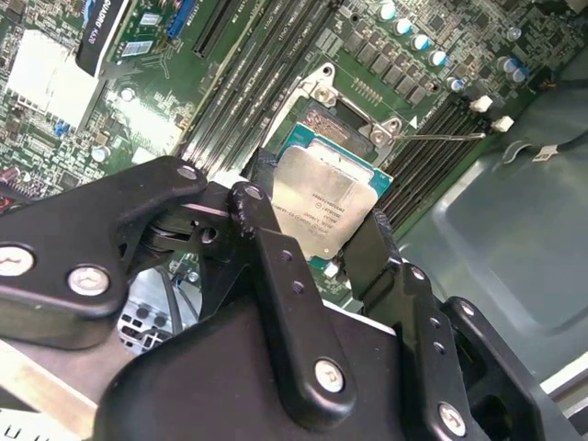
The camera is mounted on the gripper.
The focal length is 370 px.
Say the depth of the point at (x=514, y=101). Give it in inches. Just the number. 9.2
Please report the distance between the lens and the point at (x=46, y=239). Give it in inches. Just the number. 2.5
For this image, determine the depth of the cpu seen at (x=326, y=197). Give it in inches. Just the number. 5.8
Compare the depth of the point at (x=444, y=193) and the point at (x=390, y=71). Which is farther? point at (x=444, y=193)
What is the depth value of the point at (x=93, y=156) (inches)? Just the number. 9.5
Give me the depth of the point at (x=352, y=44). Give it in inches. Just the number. 8.3
